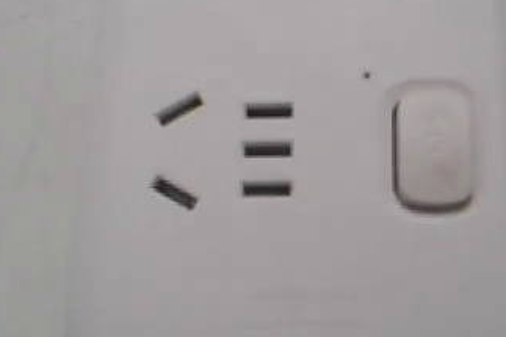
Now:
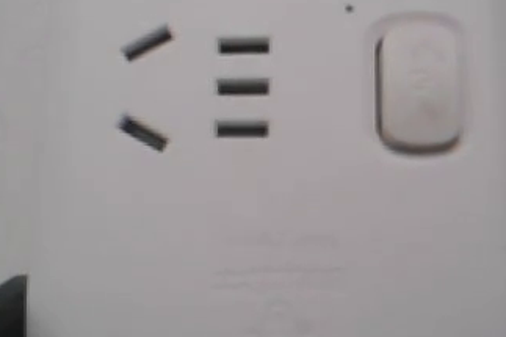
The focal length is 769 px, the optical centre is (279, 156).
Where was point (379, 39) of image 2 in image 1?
[395, 105]
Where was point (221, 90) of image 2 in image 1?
[247, 152]
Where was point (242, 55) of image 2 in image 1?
[267, 119]
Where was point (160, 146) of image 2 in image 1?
[190, 205]
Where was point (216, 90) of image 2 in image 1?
[243, 152]
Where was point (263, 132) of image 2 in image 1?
[287, 191]
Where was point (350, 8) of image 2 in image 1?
[367, 75]
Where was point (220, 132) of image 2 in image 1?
[246, 191]
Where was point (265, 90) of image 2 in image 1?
[288, 152]
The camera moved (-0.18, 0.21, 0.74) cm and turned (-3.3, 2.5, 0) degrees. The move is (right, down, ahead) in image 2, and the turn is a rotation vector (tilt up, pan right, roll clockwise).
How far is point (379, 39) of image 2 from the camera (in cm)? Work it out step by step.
Match in image 1: (395, 105)
Lens distortion: small
Without the rotation = (395, 105) rotated by (3.3, -2.5, 0) degrees = (361, 61)
Shift in y = 61 - 39 = 22 px
Pixels from centre = 61 - 156 = -95 px
Depth = (focal length × move down - pixels from centre × move ahead) / shift = (769 × 0.21 - (-95) × 0.74) / 22 = (161.49 - (-70.3)) / 22 = 231.79 / 22 = 10.5 cm
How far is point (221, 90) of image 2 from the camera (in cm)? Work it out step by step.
Match in image 1: (247, 152)
Lens distortion: small
Without the rotation = (247, 152) rotated by (3.3, -2.5, 0) degrees = (213, 108)
Shift in y = 108 - 90 = 18 px
Pixels from centre = 108 - 156 = -48 px
Depth = (focal length × move down - pixels from centre × move ahead) / shift = (769 × 0.21 - (-48) × 0.74) / 18 = (161.49 - (-35.52)) / 18 = 197.01 / 18 = 10.9 cm
